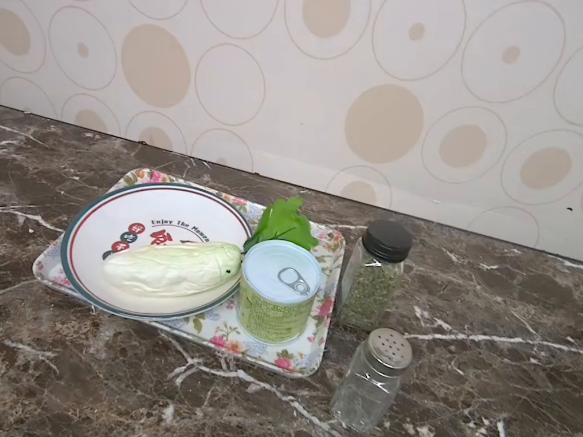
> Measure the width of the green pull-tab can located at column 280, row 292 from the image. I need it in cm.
6.7
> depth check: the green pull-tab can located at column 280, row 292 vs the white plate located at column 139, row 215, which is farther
white plate
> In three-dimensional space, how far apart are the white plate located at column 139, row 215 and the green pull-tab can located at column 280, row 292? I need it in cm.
21.6
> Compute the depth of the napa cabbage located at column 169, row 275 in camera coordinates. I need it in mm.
357
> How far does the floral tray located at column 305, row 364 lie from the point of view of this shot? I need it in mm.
358
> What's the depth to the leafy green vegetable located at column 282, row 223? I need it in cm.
37.2
